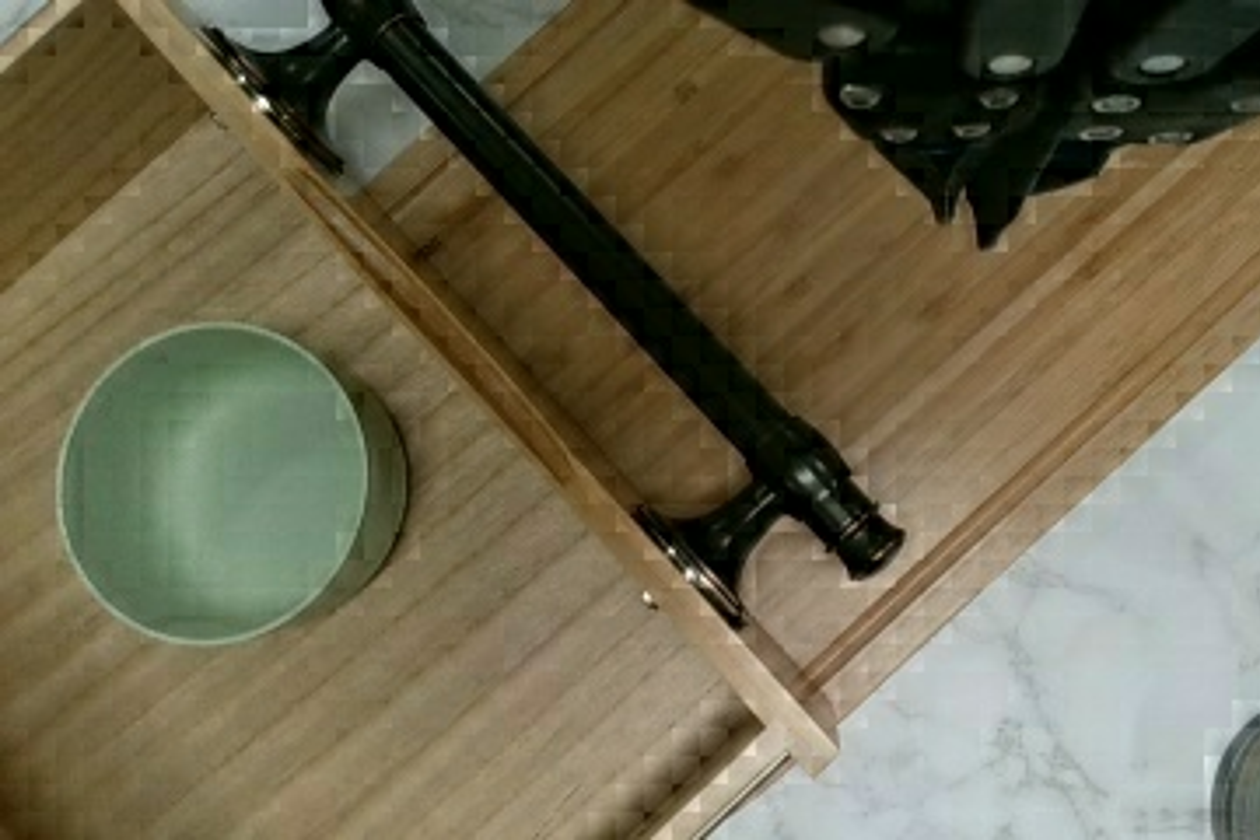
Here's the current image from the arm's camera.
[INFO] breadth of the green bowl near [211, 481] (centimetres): 11
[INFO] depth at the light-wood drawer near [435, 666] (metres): 0.42
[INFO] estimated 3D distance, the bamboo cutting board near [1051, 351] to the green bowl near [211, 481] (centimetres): 33
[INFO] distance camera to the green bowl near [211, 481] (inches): 17
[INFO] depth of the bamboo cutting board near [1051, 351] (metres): 0.44
